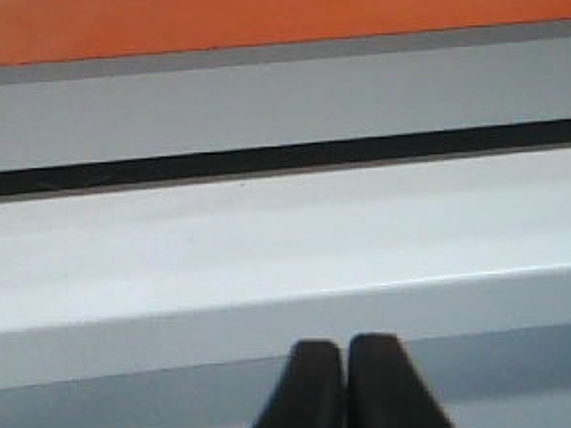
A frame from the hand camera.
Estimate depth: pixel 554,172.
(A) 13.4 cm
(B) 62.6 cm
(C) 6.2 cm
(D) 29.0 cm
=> D
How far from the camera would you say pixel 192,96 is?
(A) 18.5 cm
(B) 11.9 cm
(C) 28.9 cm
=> C
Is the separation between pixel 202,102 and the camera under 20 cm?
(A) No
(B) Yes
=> A
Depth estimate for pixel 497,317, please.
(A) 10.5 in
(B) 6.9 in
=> A
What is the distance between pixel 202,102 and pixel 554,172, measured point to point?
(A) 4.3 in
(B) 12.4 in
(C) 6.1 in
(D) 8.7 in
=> A
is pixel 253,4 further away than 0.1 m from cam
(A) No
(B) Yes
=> B
